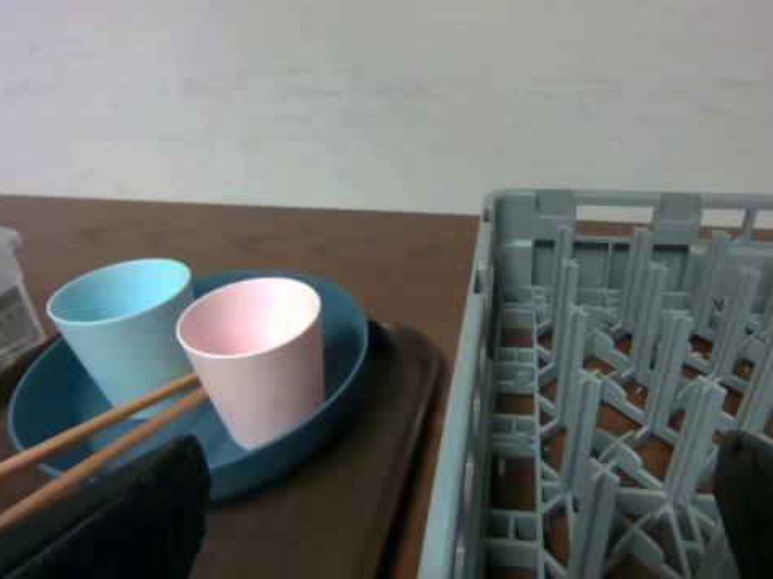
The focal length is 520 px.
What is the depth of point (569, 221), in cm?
40.8
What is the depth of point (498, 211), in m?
0.40
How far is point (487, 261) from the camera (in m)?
0.31
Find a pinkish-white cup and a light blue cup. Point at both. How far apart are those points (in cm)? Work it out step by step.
Pinkish-white cup: pixel (248, 330), depth ≈ 31.5 cm
Light blue cup: pixel (123, 353), depth ≈ 28.9 cm
Gap across the image ≈ 6.2 cm
Depth gap = 31.5 − 28.9 = 2.6 cm
Distance = √(gap across the image² + depth gap²) = √(6.2² + 2.6²) = 6.7 cm
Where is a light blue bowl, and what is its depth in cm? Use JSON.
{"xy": [58, 399], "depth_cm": 31.3}
